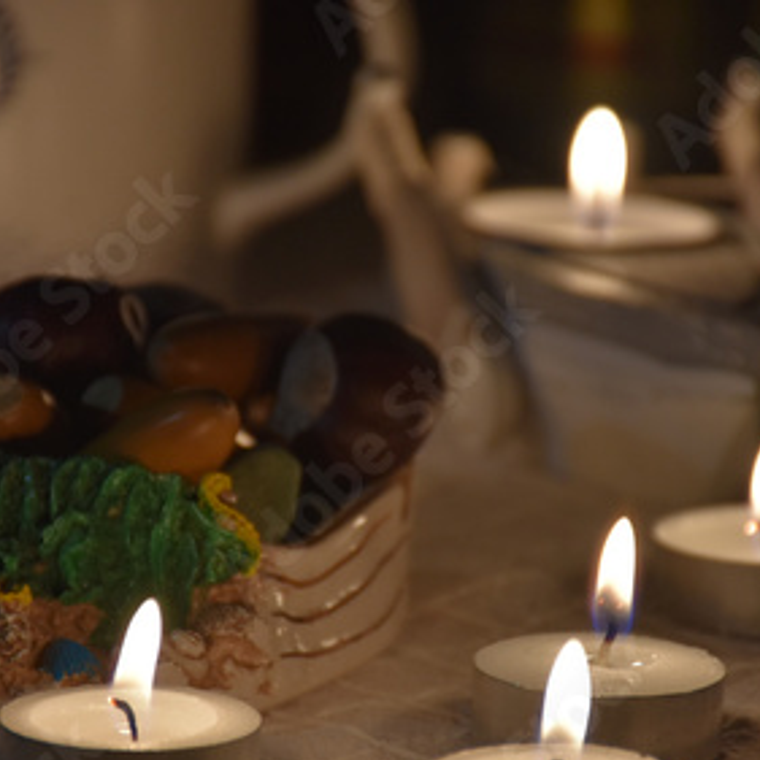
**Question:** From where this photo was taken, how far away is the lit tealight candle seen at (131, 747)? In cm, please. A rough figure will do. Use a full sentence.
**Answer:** Seen from the camera, the lit tealight candle seen at (131, 747) lies at a depth of 50cm.

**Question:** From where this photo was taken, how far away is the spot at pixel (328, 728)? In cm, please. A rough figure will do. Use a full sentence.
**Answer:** Seen from the camera, the spot at pixel (328, 728) lies at a depth of 55cm.

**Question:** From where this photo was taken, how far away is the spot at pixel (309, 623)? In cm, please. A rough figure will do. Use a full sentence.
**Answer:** Seen from the camera, the spot at pixel (309, 623) lies at a depth of 56cm.

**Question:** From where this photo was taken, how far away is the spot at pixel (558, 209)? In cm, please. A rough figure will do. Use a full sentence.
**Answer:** Seen from the camera, the spot at pixel (558, 209) lies at a depth of 74cm.

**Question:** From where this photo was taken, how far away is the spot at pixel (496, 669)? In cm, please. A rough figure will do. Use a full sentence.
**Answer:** Seen from the camera, the spot at pixel (496, 669) lies at a depth of 54cm.

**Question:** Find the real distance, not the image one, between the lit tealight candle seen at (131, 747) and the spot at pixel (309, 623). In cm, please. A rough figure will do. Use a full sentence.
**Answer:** The lit tealight candle seen at (131, 747) and the spot at pixel (309, 623) are 7cm apart.

